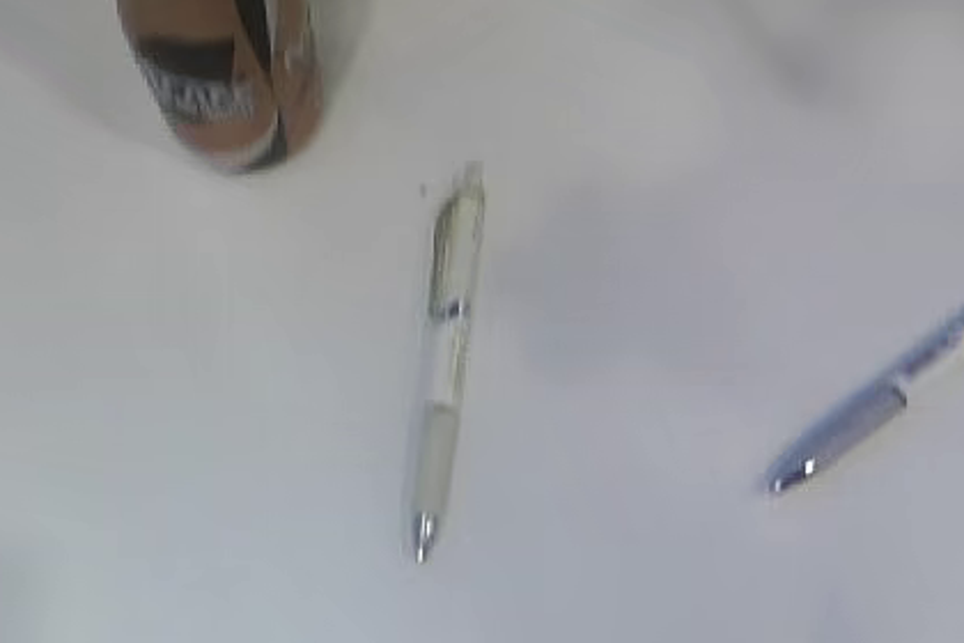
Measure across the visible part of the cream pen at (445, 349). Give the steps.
Real size ~ 14.4 cm
Opposite edges: (424, 562), (464, 169)
Size in the image = sqrt((464 - 424)**2 + (562 - 169)**2) = 395 px
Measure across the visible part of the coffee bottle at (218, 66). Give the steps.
Real size ~ 6.1 cm
Opposite edges: (138, 66), (320, 66)
Size in the image = 320 - 138 = 182 px
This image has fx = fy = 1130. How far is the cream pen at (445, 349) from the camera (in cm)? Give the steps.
Depth = focal length * real size / size in the image = 1130 * 14.4 / 395 = 41.2 cm
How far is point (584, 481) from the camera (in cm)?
38.7
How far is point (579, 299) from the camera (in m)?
0.400
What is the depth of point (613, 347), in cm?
39.6
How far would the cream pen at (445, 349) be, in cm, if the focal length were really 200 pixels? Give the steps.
Depth = focal length * real size / size in the image = 200 * 14.4 / 395 = 7.3 cm
